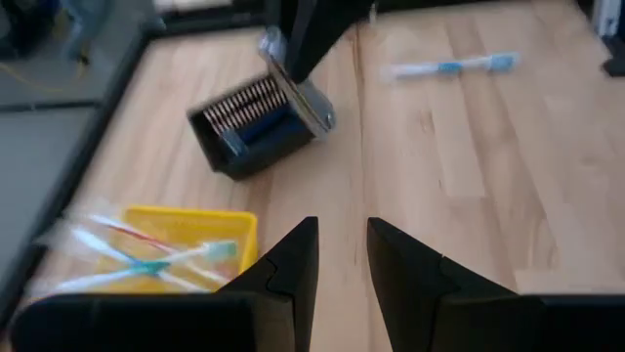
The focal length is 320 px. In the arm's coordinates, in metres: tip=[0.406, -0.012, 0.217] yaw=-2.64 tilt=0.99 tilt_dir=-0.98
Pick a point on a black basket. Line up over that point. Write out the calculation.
Black basket: pixel (249, 137)
Going straight down, the gripper lands at: (362, 344)
Error right in the image ~ -0.127 m
Error up in the image ~ 0.245 m
Image right, in the arm's axes = (cos(yaw), sin(yaw)) = (cos(-2.64), sin(-2.64)) = (-0.877, -0.481)
Image up, in the arm's axes = (-sin(yaw), cos(yaw)) = (0.481, -0.877)
Move = error right * image right + error up * image up = -0.127 * (-0.877, -0.481) + 0.245 * (0.481, -0.877) = (0.229, -0.154) m
New position = tip + move = (0.406, -0.012) + (0.229, -0.154) = (0.635, -0.166) m
Distance to move = sqrt(0.229**2 + (-0.154)**2) = 0.276 m
Lined up before moving (within 0.02 m)? 0.276 >= 0.02, so no
